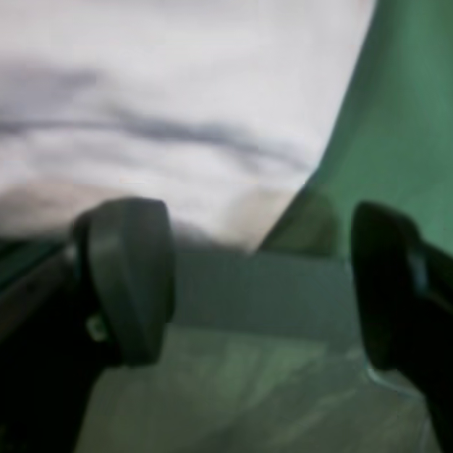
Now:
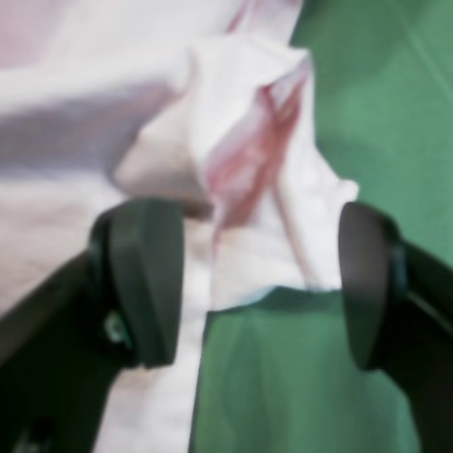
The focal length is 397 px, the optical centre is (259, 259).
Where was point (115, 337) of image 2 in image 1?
on the gripper
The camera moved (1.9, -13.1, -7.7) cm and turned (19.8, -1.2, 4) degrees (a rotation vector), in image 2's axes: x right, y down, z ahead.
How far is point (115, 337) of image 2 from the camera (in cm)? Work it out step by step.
Same point in image 1: it moves with the camera, so can't triangulate
Depth by eye ≈ 9.1 cm
